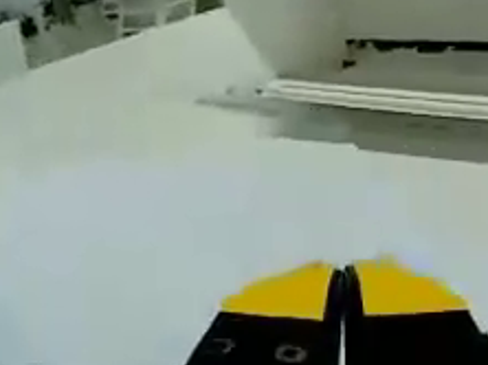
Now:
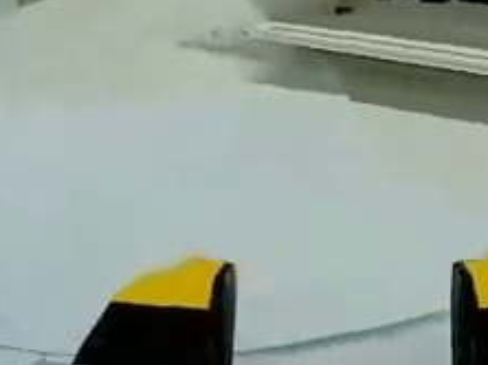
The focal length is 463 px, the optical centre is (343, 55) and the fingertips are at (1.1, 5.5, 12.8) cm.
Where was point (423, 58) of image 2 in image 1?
[422, 107]
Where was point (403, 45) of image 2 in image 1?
[403, 96]
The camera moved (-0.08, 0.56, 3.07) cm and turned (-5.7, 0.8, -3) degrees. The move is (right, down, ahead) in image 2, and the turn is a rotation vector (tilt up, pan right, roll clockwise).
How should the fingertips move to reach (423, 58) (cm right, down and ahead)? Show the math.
In image 1: (422, 107)
Lens distortion: too large to triangulate
Depth by eye ≈ 27.7 cm
Right of the camera = (x − centre x) × depth ÷ focal length = (423 − 343) × 27.7 ÷ 463 = 4.8 cm
Down from the camera = (y − centre y) × depth ÷ focal length = (58 − 55) × 27.7 ÷ 463 = 0.2 cm
Offset = (right, down, depth) − fingertips = (4.8, 0.2, 27.7) − (1.1, 5.5, 12.8) = (3.7, -5.3, 14.9) cm
Between the fingers? no
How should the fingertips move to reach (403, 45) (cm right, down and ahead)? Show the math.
In image 1: (403, 96)
Lens distortion: small
Corrected for the turn = (403, 96) rotated by (5.7, -0.8, 3) degrees = (395, 53)
Shift in x = 395 − 403 = -8 px, too small to triangulate
Depth by eye ≈ 28.8 cm
Right of the camera = (x − centre x) × depth ÷ focal length = (403 − 343) × 28.8 ÷ 463 = 3.7 cm
Down from the camera = (y − centre y) × depth ÷ focal length = (45 − 55) × 28.8 ÷ 463 = -0.6 cm
Offset = (right, down, depth) − fingertips = (3.7, -0.6, 28.8) − (1.1, 5.5, 12.8) = (2.6, -6.1, 16.0) cm
Between the fingers? no
